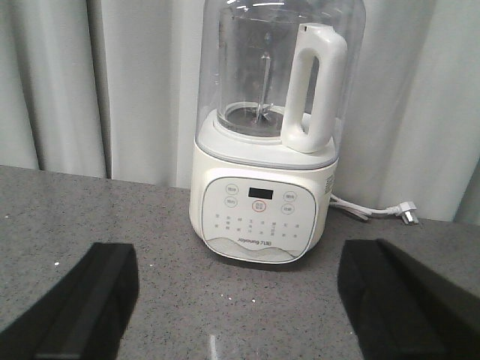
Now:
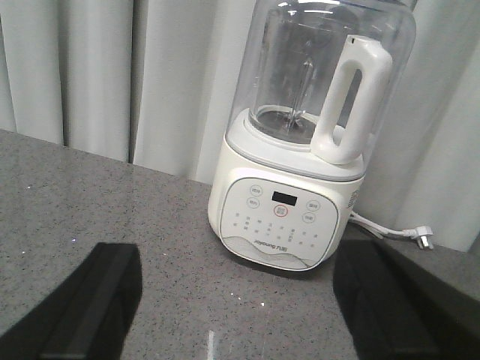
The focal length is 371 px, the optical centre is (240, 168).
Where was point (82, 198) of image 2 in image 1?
[62, 220]
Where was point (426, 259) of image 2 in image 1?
[412, 233]
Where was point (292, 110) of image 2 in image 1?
[257, 105]
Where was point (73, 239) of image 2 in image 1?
[57, 263]
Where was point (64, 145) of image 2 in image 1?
[39, 170]
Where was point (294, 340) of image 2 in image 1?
[288, 332]
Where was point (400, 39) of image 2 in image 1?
[351, 21]
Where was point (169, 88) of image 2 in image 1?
[136, 99]
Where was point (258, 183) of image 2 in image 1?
[233, 181]
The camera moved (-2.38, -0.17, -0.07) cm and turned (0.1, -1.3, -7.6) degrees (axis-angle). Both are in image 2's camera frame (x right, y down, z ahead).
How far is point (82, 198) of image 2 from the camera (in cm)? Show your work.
Match in image 1: (62, 220)
Lens distortion: small
With the camera's turn undone = (62, 220) rotated by (-0.1, 1.3, 7.6) degrees = (67, 197)
Shift in x = 67 - 82 = -15 px
Pixels from centre = 67 - 240 = -173 px
Depth = (focal length · move right - pixels from centre · move ahead) / shift = (371 · (-2.38) - (-173) · (-0.07)) / (-15) = (-882.98 - 12.11) / (-15) = -895.09 / (-15) = 59.7 cm
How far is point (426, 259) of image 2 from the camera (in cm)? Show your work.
Match in image 1: (412, 233)
Lens distortion: small
With the camera's turn undone = (412, 233) rotated by (-0.1, 1.3, 7.6) degrees = (412, 257)
Shift in x = 412 - 426 = -14 px
Pixels from centre = 412 - 240 = 172 px
Depth = (focal length · move right - pixels from centre · move ahead) / shift = (371 · (-2.38) - 172 · (-0.07)) / (-14) = (-882.98 - (-12.04)) / (-14) = -870.94 / (-14) = 62.2 cm
